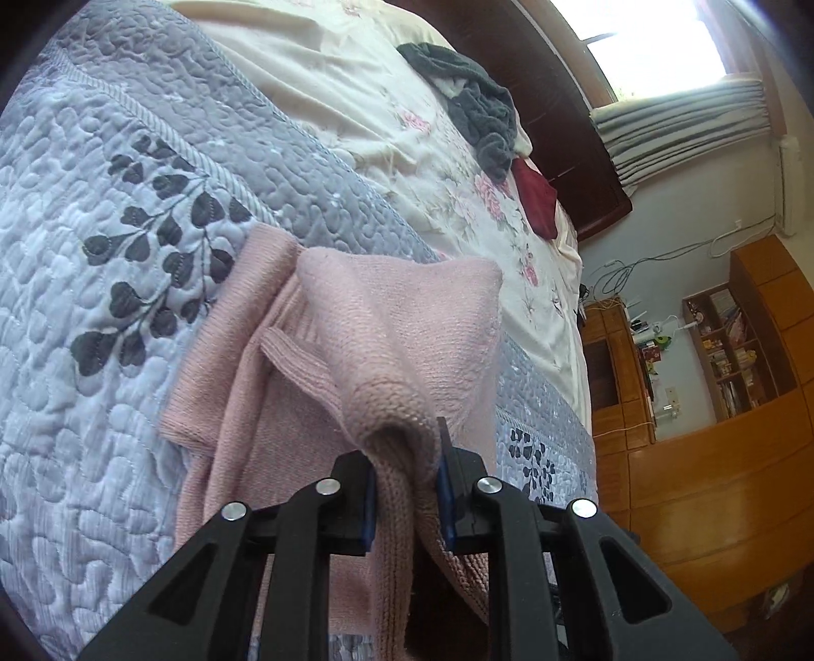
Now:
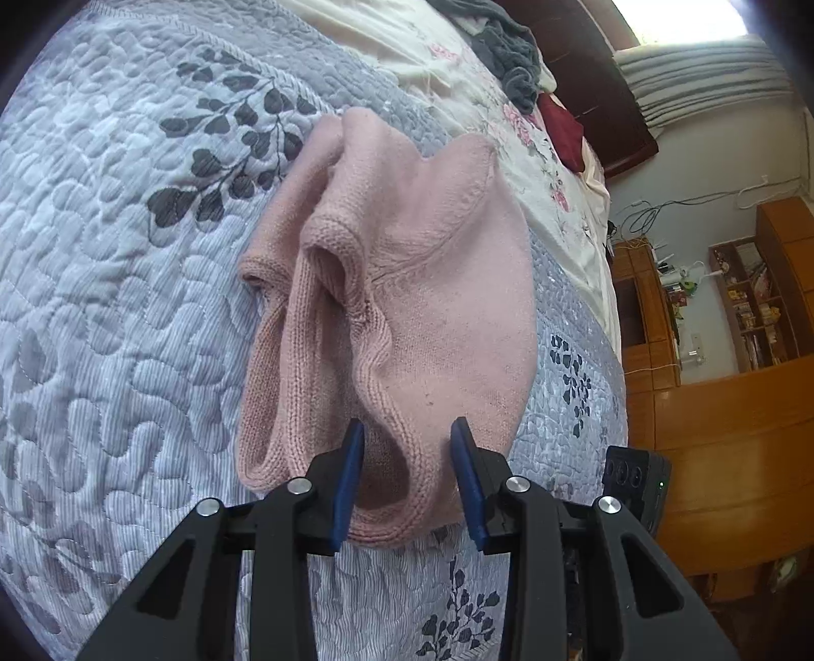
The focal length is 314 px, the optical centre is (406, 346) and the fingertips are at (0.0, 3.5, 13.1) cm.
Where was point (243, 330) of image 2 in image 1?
[169, 485]
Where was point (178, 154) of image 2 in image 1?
[97, 289]
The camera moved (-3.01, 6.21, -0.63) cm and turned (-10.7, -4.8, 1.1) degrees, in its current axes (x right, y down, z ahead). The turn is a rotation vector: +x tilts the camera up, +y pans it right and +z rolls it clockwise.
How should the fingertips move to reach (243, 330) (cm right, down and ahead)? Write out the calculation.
In image 1: (169, 485)
Lens distortion: too large to triangulate
Estimated depth ≈ 15.0 cm
Right of the camera ≈ -8.7 cm
Down from the camera ≈ -0.8 cm
From the fingertips = (right, down, depth) - fingertips = (-8.7, -0.8, 15.0) - (0.0, 3.5, 13.1) = (-8.7, -4.3, 1.9) cm
Between the fingers? no
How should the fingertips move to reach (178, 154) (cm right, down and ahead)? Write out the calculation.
In image 1: (97, 289)
Lens distortion: too large to triangulate
Estimated depth ≈ 12.1 cm
Right of the camera ≈ -13.5 cm
Down from the camera ≈ -11.3 cm
From the fingertips = (right, down, depth) - fingertips = (-13.5, -11.3, 12.1) - (0.0, 3.5, 13.1) = (-13.5, -14.8, -1.0) cm
Between the fingers? no
